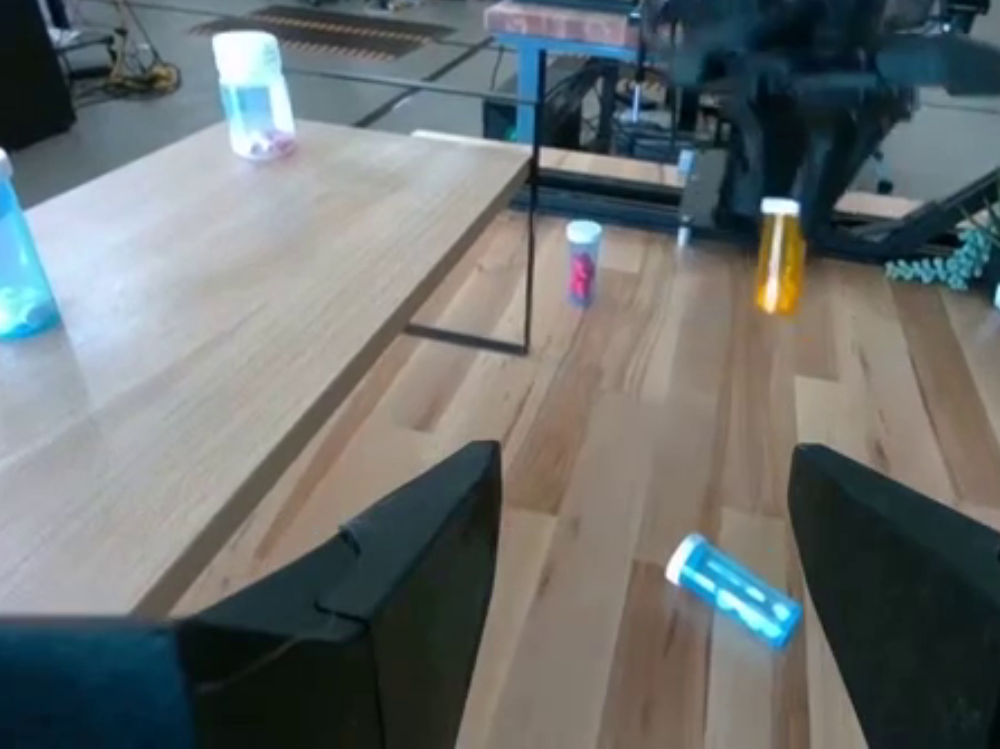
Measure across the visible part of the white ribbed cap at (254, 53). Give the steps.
Actual size: about 3.2 cm
Endpoints: (216, 57), (278, 51)
Size in the image = sqrt((278 - 216)^2 + (57 - 51)^2) = 62 px
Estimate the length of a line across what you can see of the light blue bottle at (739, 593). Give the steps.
Actual size: about 6.4 cm
Endpoints: (675, 551), (792, 629)
Size in the image = sqrt((792 - 675)^2 + (629 - 551)^2) = 141 px
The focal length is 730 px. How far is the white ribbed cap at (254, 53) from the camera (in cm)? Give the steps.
Depth = focal length * actual size / size in the image = 730 * 3.2 / 62 = 37.7 cm
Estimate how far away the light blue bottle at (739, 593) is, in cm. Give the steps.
Depth = focal length * actual size / size in the image = 730 * 6.4 / 141 = 33.1 cm
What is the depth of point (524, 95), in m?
1.762
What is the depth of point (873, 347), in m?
0.564
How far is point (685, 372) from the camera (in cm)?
51.9
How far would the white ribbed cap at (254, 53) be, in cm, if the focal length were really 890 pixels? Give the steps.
Depth = focal length * actual size / size in the image = 890 * 3.2 / 62 = 45.9 cm
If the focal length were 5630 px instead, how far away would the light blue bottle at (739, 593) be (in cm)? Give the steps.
Depth = focal length * actual size / size in the image = 5630 * 6.4 / 141 = 255.5 cm
